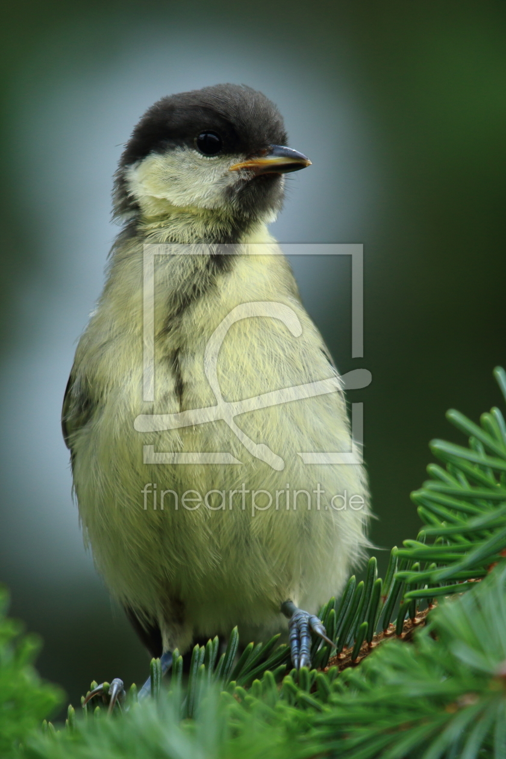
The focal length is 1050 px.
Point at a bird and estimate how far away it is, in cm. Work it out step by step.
Position in the image: (211, 394)
Edge pixels: (193, 93), (225, 635)
Apparent size = sqrt((225 - 193)^2 + (635 - 93)^2) = 543 px
True size ≈ 9.8 cm
Depth = focal length * true size / apparent size = 1050 * 9.8 / 543 = 19.0 cm
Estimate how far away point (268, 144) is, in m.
0.210
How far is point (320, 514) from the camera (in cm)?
18.8
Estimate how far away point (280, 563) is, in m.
0.188
